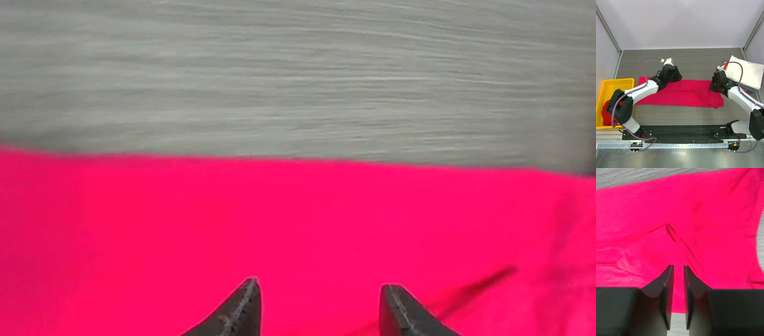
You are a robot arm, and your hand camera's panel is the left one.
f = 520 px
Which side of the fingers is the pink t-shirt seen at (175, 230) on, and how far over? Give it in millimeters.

71 to the left

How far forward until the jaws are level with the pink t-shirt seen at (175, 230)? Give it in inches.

3.0

